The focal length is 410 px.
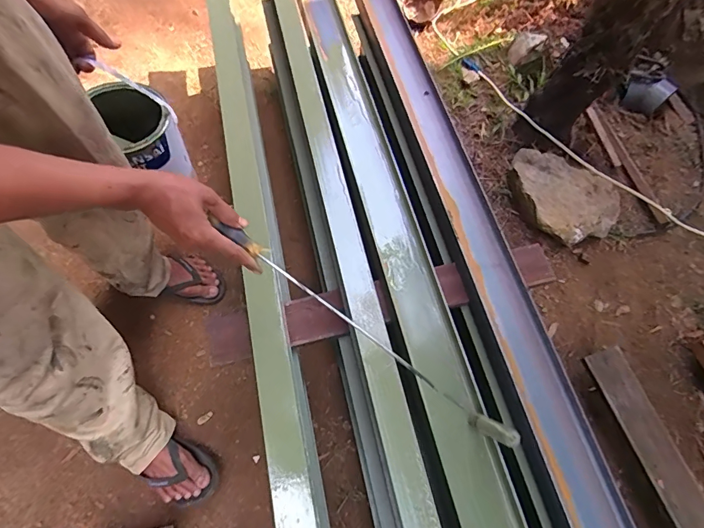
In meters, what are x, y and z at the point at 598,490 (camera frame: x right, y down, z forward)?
(0.400, 0.367, 0.656)

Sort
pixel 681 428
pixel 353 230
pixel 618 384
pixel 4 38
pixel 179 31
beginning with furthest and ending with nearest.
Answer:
pixel 179 31
pixel 681 428
pixel 618 384
pixel 353 230
pixel 4 38

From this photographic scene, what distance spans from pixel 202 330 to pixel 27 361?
0.470m

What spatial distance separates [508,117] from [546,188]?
12.07 inches

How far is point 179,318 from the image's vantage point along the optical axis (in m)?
1.030

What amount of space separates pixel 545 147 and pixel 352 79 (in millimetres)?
610

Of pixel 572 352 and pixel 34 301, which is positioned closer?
pixel 34 301

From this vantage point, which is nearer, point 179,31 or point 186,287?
point 186,287

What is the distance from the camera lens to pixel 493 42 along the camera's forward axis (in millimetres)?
1523

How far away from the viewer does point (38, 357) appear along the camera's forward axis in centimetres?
57.2

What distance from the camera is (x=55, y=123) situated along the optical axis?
52.2 cm

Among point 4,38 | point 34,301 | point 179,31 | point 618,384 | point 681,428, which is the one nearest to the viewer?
point 4,38

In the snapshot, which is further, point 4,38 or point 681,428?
point 681,428

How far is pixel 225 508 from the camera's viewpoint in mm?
861

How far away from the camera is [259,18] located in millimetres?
1541

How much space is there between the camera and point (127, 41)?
4.801ft

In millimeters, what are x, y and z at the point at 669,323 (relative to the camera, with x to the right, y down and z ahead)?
(860, 162, 1094)

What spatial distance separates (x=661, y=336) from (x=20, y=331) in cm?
138.2

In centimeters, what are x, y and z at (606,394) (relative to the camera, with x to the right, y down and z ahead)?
(57.6, 29.4, 91.5)

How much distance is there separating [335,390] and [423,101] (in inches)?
28.95

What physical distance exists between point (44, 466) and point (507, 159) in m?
1.401

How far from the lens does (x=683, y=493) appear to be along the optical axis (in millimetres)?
812

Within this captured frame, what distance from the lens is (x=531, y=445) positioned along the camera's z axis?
0.693 meters
